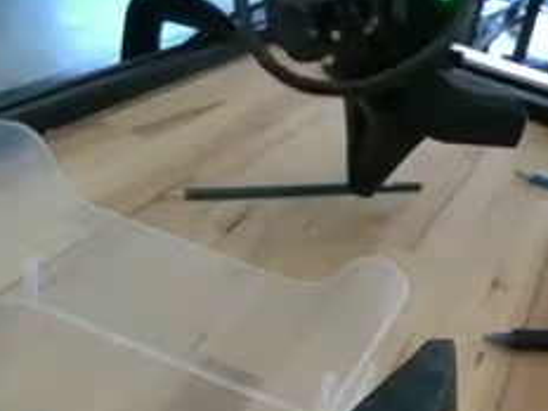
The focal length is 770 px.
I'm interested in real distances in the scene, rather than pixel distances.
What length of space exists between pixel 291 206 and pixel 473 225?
12.4 cm

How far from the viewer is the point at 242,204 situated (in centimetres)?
48.7

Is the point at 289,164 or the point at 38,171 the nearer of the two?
the point at 38,171

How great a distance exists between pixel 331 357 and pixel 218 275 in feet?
0.270

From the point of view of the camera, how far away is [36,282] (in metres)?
0.388

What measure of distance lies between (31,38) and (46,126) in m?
2.778

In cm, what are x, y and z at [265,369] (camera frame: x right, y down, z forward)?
(-0.3, 7.4, 35.1)

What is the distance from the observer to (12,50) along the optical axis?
9.883 ft

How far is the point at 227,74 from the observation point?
27.07 inches

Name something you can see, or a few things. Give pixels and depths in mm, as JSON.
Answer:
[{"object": "pencil", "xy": [246, 192], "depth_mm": 496}]

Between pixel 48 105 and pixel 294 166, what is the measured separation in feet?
0.524

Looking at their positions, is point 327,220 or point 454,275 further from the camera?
point 327,220

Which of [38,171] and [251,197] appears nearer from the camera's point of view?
[38,171]

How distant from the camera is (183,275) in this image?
0.410 m

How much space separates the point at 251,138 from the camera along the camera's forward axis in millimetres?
578

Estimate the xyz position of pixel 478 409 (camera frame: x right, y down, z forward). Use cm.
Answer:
(9.4, 9.5, 34.3)

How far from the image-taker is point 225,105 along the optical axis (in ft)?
2.056

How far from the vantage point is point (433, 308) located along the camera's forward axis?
412 millimetres
